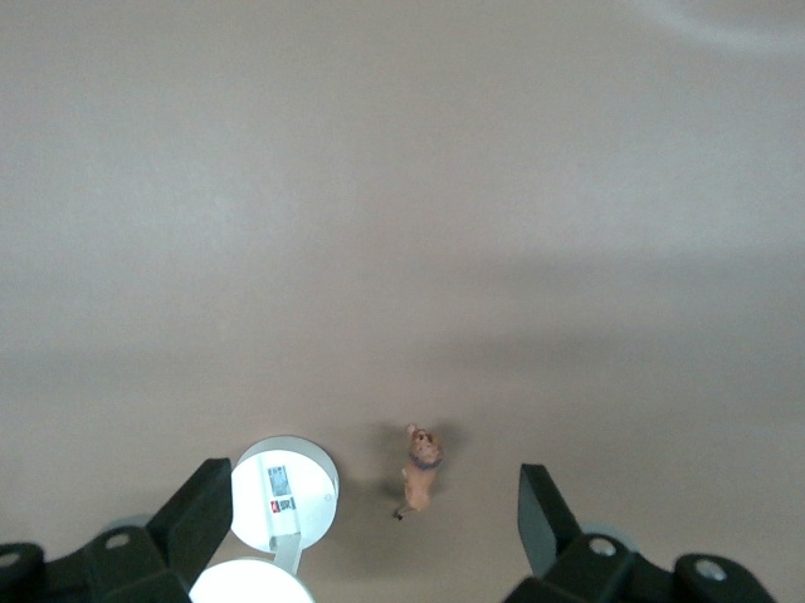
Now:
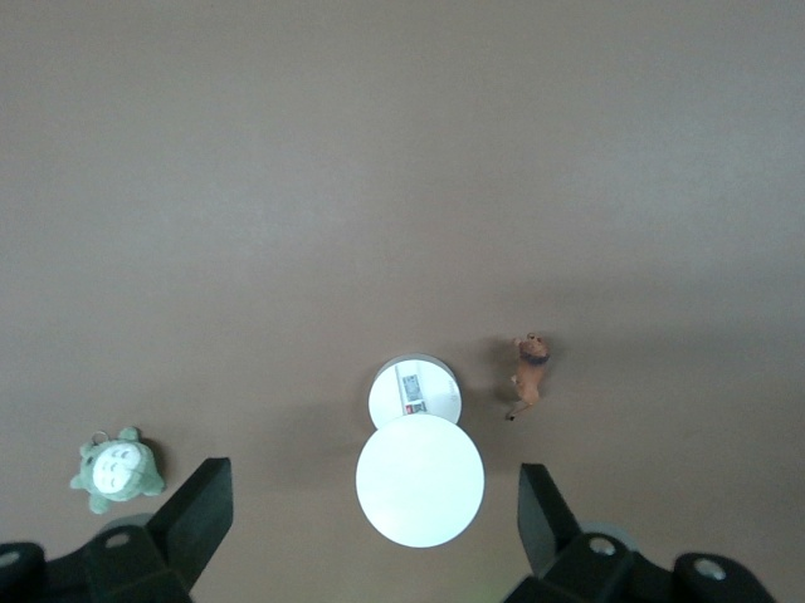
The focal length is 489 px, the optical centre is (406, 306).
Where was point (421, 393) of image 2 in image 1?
[290, 488]
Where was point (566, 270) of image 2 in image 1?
[474, 349]
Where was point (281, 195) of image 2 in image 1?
[126, 234]
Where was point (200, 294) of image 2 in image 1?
[15, 350]
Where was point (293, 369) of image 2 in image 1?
[136, 448]
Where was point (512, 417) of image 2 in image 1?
[400, 516]
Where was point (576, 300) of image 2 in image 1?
[483, 384]
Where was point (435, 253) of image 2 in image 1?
[318, 318]
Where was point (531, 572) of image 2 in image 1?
on the gripper
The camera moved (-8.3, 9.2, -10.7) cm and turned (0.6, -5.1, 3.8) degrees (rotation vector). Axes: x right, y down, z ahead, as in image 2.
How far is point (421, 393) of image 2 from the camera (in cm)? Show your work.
In image 1: (290, 488)
Lens distortion: small
With the camera's turn undone = (290, 488) rotated by (-0.6, 5.1, -3.8) degrees = (347, 497)
Shift in y = 497 - 393 = 104 px
Pixels from centre = 497 - 306 = 191 px
Depth = (focal length × move down - pixels from centre × move ahead) / shift = (489 × 9.2 - 191 × (-10.7)) / 104 = (4498.8 - (-2043.7)) / 104 = 6542.5 / 104 = 62.9 cm
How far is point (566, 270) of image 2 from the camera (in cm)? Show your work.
In image 1: (474, 349)
Lens distortion: small
With the camera's turn undone = (474, 349) rotated by (-0.6, 5.1, -3.8) degrees = (522, 349)
Shift in y = 349 - 270 = 79 px
Pixels from centre = 349 - 306 = 43 px
Depth = (focal length × move down - pixels from centre × move ahead) / shift = (489 × 9.2 - 43 × (-10.7)) / 79 = (4498.8 - (-460.1)) / 79 = 4958.9 / 79 = 62.8 cm
